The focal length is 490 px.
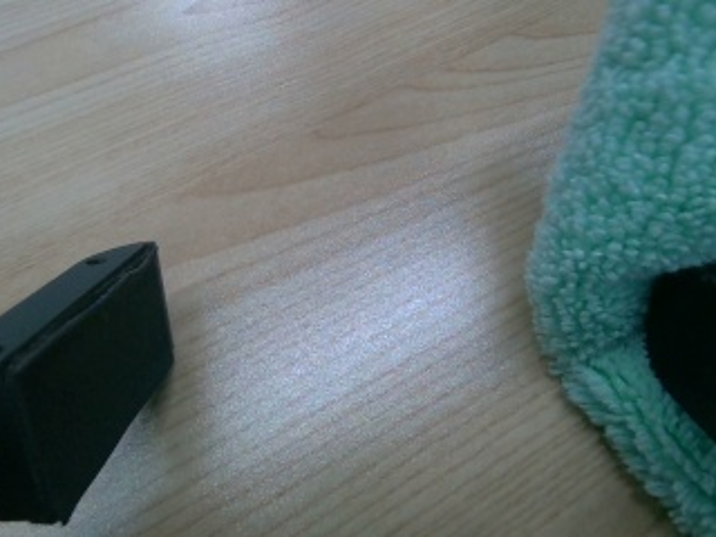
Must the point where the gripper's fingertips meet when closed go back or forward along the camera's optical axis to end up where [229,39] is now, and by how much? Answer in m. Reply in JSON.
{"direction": "forward", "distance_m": 0.023}

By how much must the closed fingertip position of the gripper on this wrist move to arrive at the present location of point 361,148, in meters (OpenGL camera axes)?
(-0.007, 0.024, -0.009)

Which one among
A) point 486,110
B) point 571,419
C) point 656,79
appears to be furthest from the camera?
point 486,110

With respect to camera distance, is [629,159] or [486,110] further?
[486,110]

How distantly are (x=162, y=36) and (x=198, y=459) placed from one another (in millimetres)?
108

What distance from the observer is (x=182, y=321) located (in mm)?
100

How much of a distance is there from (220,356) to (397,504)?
4.3 cm

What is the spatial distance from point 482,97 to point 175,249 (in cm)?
8.3

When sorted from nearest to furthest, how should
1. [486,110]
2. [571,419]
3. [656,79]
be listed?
1. [656,79]
2. [571,419]
3. [486,110]

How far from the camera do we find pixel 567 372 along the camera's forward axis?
0.087 m

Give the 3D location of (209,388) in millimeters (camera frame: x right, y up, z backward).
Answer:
(-29, -23, -94)

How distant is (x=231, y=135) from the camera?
0.118m

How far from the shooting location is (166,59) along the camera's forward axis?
12.7 cm

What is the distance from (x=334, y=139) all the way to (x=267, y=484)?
77mm

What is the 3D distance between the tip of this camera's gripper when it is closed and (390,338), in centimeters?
2.1

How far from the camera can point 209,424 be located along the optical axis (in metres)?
0.092

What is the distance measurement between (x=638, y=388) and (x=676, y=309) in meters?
0.015

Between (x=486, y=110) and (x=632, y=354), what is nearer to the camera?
(x=632, y=354)

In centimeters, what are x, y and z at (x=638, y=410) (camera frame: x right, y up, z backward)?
(4.6, -2.3, -7.8)

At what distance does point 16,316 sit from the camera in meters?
0.062

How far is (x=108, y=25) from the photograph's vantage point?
13.2 cm

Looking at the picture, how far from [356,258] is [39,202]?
73 mm

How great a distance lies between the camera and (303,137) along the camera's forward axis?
0.118m

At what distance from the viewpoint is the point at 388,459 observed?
0.292ft

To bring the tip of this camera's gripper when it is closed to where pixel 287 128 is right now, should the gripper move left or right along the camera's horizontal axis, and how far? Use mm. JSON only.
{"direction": "left", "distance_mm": 25}

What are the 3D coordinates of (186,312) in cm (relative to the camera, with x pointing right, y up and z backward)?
(-3.5, -0.9, -10.0)
